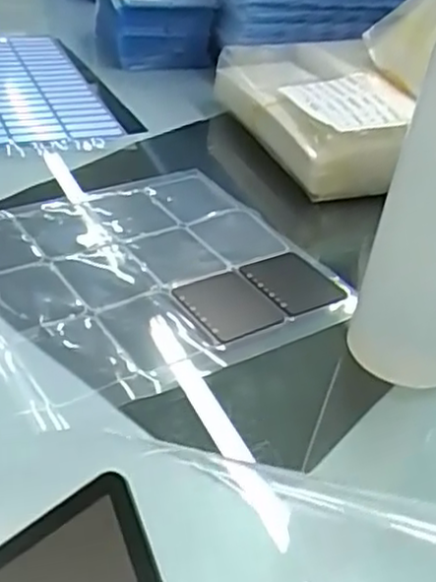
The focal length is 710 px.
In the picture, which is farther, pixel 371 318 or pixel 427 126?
pixel 371 318

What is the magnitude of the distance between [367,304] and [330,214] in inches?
7.20

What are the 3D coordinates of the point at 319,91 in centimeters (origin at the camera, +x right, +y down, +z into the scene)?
(8.4, -16.6, 59.4)

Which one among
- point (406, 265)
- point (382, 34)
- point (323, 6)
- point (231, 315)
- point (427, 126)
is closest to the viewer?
point (427, 126)

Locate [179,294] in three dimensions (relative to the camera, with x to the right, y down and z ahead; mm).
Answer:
(-24, 2, 437)

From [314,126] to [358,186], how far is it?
0.188 feet

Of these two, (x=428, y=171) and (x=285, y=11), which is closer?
(x=428, y=171)

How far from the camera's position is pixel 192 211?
0.53 meters

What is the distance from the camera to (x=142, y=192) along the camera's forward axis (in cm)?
53.2

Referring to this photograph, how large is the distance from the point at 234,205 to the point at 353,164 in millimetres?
98

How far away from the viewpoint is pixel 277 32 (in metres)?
0.71

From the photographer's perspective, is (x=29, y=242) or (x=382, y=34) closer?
(x=29, y=242)

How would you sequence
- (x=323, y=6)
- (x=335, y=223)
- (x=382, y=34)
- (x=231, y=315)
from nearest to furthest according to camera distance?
(x=231, y=315) → (x=335, y=223) → (x=382, y=34) → (x=323, y=6)

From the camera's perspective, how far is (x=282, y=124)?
0.57 meters

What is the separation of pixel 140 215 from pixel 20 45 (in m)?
0.34

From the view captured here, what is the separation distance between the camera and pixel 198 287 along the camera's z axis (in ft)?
1.48

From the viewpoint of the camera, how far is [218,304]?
441 mm

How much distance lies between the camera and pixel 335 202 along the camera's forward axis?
56.0cm

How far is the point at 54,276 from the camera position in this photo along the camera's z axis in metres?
0.43

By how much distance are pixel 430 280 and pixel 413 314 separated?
2.3 cm

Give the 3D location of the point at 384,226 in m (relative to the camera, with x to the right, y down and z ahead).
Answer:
(0.086, -0.034, 0.373)

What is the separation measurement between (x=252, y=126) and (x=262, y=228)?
17.2 centimetres

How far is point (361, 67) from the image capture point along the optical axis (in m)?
0.62
